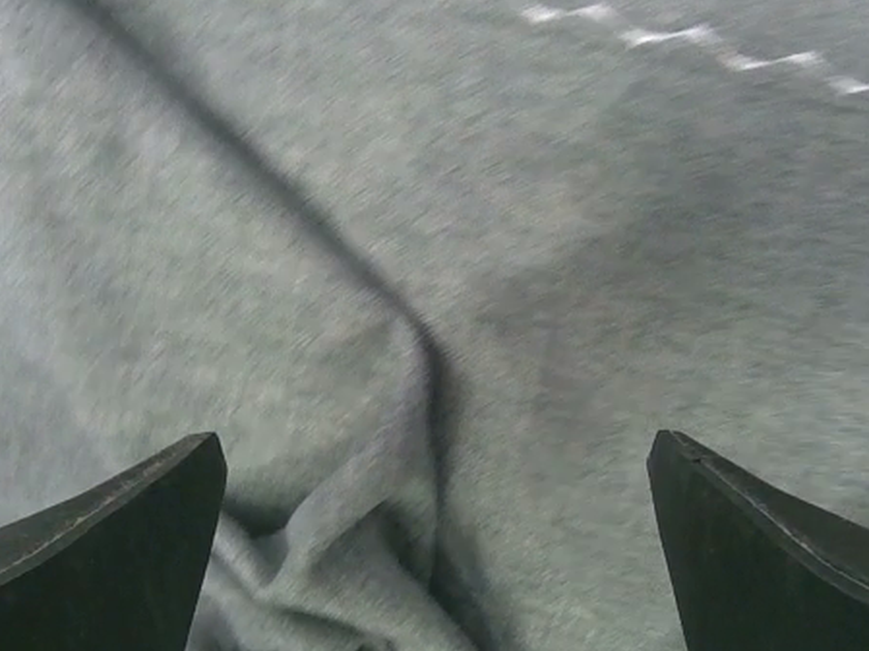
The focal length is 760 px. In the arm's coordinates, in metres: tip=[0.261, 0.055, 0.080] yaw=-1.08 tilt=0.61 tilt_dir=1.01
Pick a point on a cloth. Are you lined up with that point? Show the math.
Cloth: at (434, 194)
Going straight down, the gripper lands at: (520, 344)
Gap right in the image ≈ -0.024 m
Gap up in the image ≈ 0.040 m
Image right, in the arm's axes = (cos(yaw), sin(yaw)) = (cos(-1.08), sin(-1.08)) = (0.471, -0.882)
Image up, in the arm's axes = (-sin(yaw), cos(yaw)) = (0.882, 0.471)
Move = gap right · image right + gap up · image up = -0.024 · (0.471, -0.882) + 0.040 · (0.882, 0.471) = (0.024, 0.040) m
New position = tip + move = (0.261, 0.055) + (0.024, 0.040) = (0.285, 0.095) m
Length of the move = √(0.024² + 0.040²) = 0.047 m
Lined up (within 0.02 m)? 0.047 ≥ 0.02, so no
